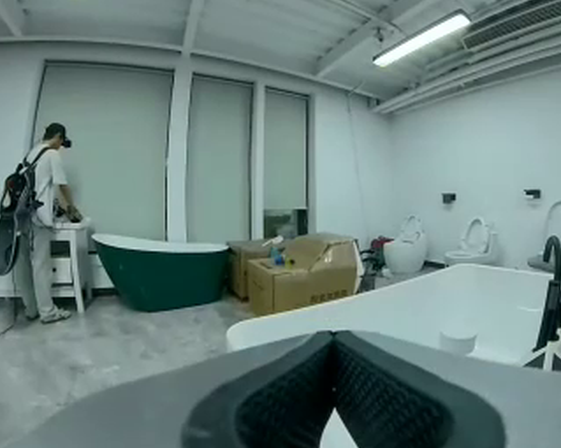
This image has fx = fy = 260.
(1) Order the surface at (408, 23) and the surface at (445, 7) by distance to the camera: which is closest?
Solution: The surface at (445, 7)
(2) Estimate the distance from the camera to the surface at (145, 41).
Solution: 2.64 metres
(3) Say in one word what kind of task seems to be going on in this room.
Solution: Cleaning
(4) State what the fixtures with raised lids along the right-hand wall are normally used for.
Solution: They are toilets, normally used for disposing of human waste.
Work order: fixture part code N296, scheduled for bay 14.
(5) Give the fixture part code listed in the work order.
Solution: The fixture part code is N296.
(6) Which sits in front relative to the camera, the dark green tub at (157, 271) or the surface at (224, 167)?
Solution: The dark green tub at (157, 271)
(7) How far from the camera would you say the surface at (526, 67) is?
Solution: 2.11 metres
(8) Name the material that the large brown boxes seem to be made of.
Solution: Corrugated cardboard
